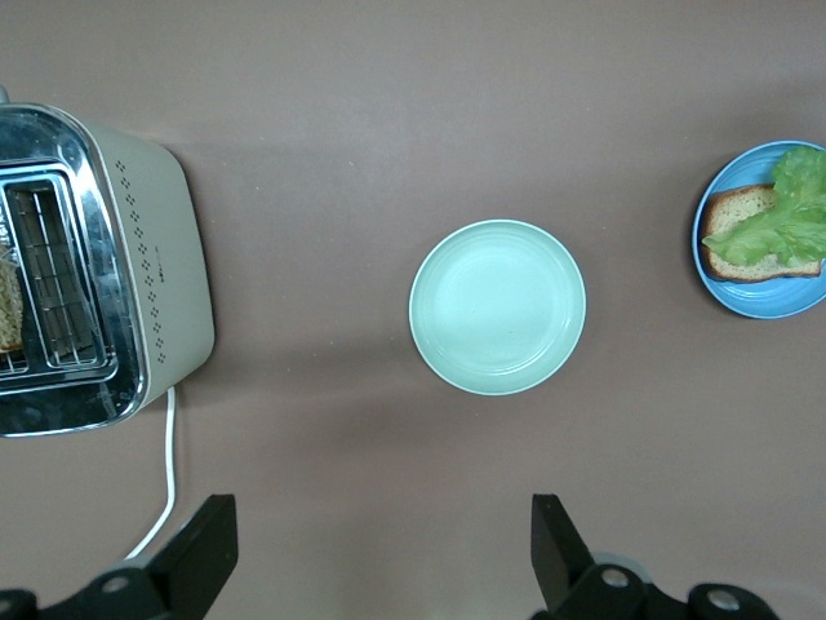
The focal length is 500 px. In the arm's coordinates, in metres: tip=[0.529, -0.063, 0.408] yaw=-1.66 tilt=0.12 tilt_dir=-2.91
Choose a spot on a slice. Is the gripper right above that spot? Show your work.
Slice: at (9, 287)
Going straight down, the gripper lands at: (394, 297)
Offset right in the picture: about -0.289 m
Offset up in the picture: about 0.044 m
Picture right, in the arm's axes = (cos(yaw), sin(yaw)) = (cos(-1.66), sin(-1.66)) = (-0.089, -0.996)
Picture up, in the arm's axes = (-sin(yaw), cos(yaw)) = (0.996, -0.089)
Move = offset right * picture right + offset up * picture up = -0.289 * (-0.089, -0.996) + 0.044 * (0.996, -0.089) = (0.070, 0.284) m
Goal = tip + move = (0.529, -0.063) + (0.070, 0.284) = (0.599, 0.221) m
Length of the move = sqrt(0.070^2 + 0.284^2) = 0.292 m
Lined up (within 0.02 m)? 0.292 >= 0.02, so no
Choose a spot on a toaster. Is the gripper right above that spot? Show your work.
Toaster: at (101, 242)
Going straight down, the gripper lands at: (394, 297)
Offset right in the picture: about -0.215 m
Offset up in the picture: about 0.077 m
Picture right, in the arm's axes = (cos(yaw), sin(yaw)) = (cos(-1.66), sin(-1.66)) = (-0.089, -0.996)
Picture up, in the arm's axes = (-sin(yaw), cos(yaw)) = (0.996, -0.089)
Move = offset right * picture right + offset up * picture up = -0.215 * (-0.089, -0.996) + 0.077 * (0.996, -0.089) = (0.096, 0.207) m
Goal = tip + move = (0.529, -0.063) + (0.096, 0.207) = (0.625, 0.144) m
Length of the move = sqrt(0.096^2 + 0.207^2) = 0.228 m
Lined up (within 0.02 m)? 0.228 >= 0.02, so no
